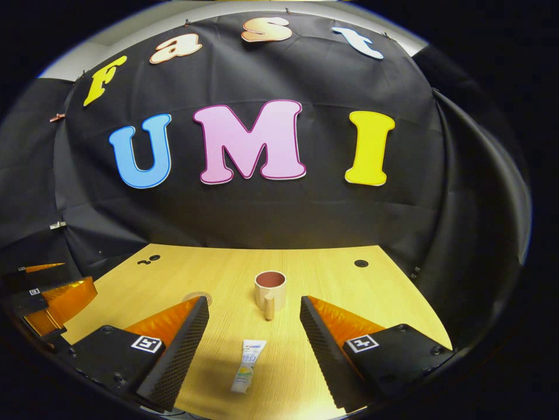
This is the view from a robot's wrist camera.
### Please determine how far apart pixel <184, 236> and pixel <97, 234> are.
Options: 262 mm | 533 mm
533 mm

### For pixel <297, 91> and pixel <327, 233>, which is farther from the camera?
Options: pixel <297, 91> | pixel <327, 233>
pixel <327, 233>

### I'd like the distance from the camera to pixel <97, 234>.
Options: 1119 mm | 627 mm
627 mm

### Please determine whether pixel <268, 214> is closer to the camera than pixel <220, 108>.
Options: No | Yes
No

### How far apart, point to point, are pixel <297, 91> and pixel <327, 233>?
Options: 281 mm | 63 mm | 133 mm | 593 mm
593 mm

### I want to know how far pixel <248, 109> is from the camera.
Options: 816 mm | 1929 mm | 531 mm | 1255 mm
531 mm

